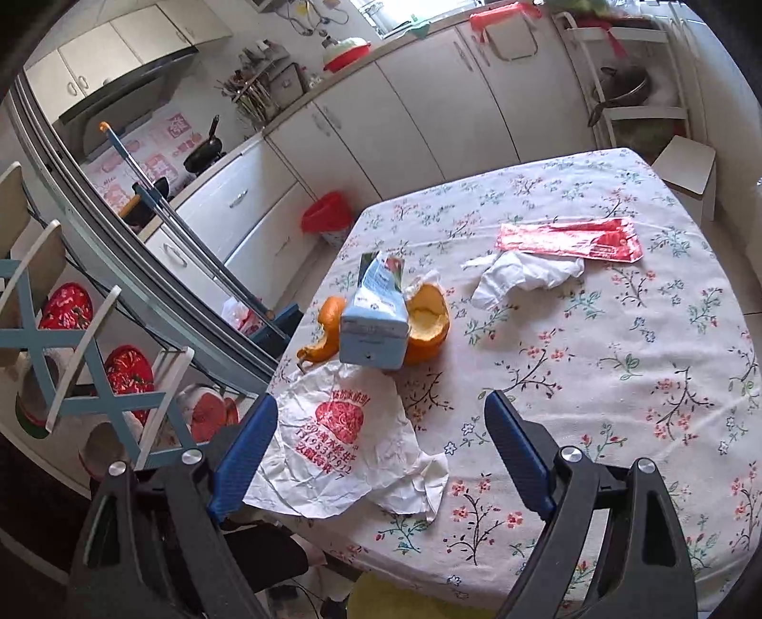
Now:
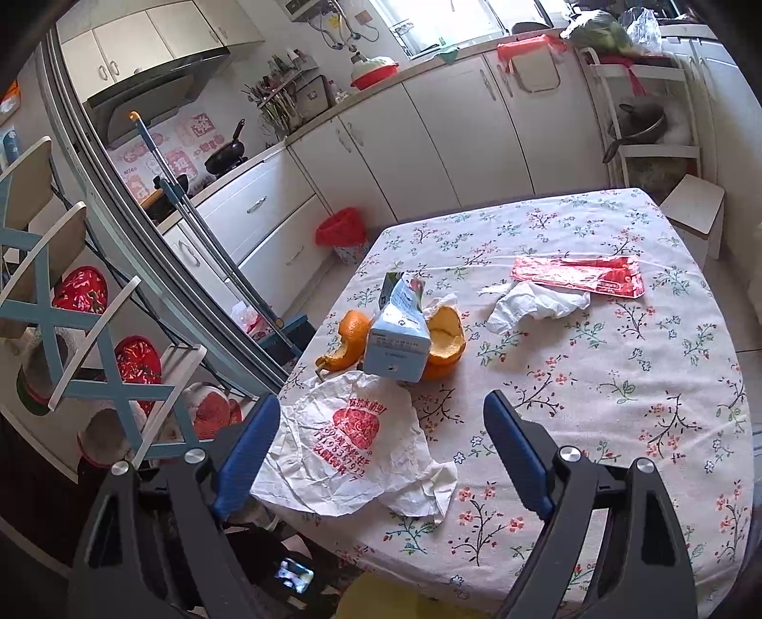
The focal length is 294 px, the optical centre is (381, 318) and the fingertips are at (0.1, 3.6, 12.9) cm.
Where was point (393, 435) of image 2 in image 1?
[378, 428]
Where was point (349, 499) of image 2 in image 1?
[335, 499]
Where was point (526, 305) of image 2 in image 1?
[513, 276]
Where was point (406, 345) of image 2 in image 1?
[380, 330]
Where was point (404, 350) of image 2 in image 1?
[380, 335]
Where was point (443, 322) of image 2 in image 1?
[426, 300]
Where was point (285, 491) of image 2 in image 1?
[269, 494]
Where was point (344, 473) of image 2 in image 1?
[329, 471]
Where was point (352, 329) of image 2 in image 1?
[331, 316]
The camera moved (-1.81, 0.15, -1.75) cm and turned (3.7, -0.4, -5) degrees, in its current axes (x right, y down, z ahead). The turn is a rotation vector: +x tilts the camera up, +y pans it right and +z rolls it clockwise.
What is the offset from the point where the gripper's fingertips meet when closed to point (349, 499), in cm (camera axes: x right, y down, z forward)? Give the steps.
Match in image 1: (335, 499)
Lens distortion: too large to triangulate
Depth by eye ≈ 18.2 cm
Right of the camera ≈ -2.3 cm
Down from the camera ≈ 13.1 cm
Offset = (right, down, depth) - fingertips = (-2.3, 13.1, 18.2) - (0.1, 3.6, 12.9) = (-2.4, 9.5, 5.3) cm
Is that point where the fingertips would close? no
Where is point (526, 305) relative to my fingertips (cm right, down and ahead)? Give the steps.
Match in image 1: (513, 276)
Lens distortion: small
Corrected for the turn = (513, 276) rotated by (-3.7, 0.4, 5) degrees = (517, 307)
Parallax in x = 517 - 526 = -9 px, too small to triangulate
Depth by eye ≈ 23.5 cm
Right of the camera ≈ 12.8 cm
Down from the camera ≈ -1.2 cm
Offset = (right, down, depth) - fingertips = (12.8, -1.2, 23.5) - (0.1, 3.6, 12.9) = (12.7, -4.8, 10.6) cm
Is that point where the fingertips would close? no
